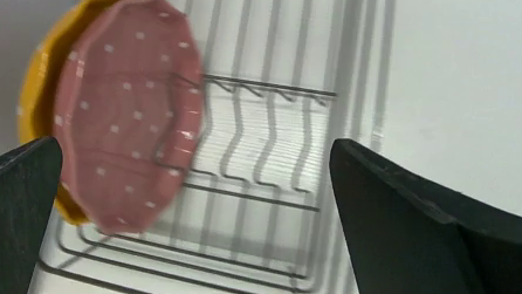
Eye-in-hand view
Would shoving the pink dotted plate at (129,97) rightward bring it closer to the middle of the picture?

Yes

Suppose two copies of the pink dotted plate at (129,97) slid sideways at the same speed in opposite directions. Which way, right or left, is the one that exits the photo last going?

Right

